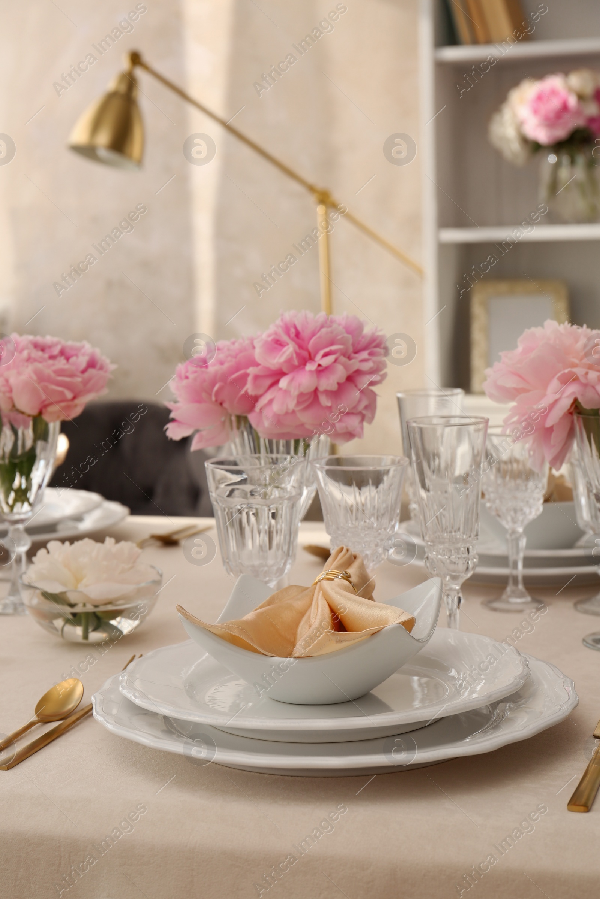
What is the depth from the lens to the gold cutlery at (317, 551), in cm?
121.9
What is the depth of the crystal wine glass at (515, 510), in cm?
100.3
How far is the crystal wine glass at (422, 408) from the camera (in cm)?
109.6
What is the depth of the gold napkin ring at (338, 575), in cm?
71.1
